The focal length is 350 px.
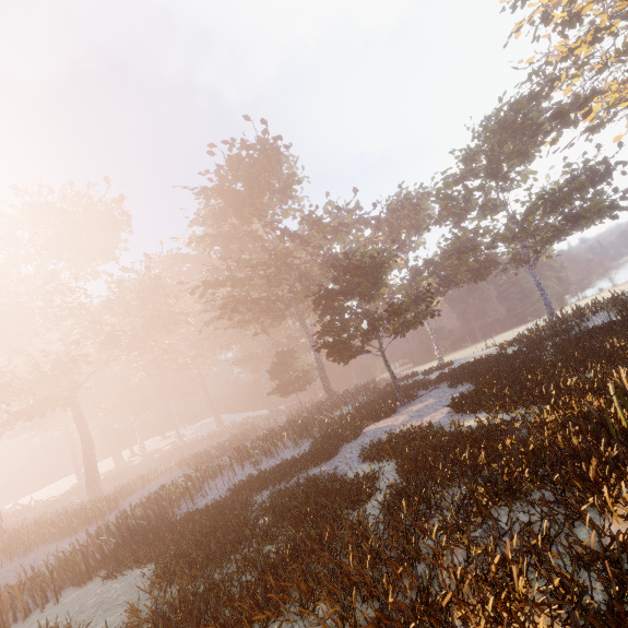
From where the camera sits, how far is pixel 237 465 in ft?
73.9

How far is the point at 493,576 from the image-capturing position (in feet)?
12.7

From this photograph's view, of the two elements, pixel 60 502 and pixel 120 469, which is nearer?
pixel 60 502

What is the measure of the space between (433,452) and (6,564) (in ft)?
91.0

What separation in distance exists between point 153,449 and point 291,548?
76448 millimetres

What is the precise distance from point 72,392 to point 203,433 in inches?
1321

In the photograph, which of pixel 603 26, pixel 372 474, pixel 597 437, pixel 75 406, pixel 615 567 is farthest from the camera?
pixel 75 406

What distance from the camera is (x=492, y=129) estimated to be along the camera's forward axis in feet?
91.4

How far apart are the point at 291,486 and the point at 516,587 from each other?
27.8 feet

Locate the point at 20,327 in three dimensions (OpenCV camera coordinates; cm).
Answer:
(-2844, 131, 3516)

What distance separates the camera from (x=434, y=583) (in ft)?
14.6

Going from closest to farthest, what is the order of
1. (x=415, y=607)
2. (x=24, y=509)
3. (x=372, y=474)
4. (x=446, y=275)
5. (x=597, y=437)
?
(x=415, y=607), (x=597, y=437), (x=372, y=474), (x=446, y=275), (x=24, y=509)

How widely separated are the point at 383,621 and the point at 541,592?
169cm

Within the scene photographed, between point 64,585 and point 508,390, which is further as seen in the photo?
point 64,585

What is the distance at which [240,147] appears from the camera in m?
33.4

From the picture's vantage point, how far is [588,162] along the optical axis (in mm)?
26742

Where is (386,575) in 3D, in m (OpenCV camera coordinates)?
(1.05, 3.75, 4.86)

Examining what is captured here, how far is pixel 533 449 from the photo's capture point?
6.56m

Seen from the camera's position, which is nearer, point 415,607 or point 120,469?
point 415,607

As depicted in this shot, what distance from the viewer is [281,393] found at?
3900 centimetres

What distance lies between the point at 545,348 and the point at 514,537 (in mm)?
14235

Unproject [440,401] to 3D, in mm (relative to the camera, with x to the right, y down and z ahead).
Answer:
(5730, 3929, 15363)

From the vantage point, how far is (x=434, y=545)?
510 cm
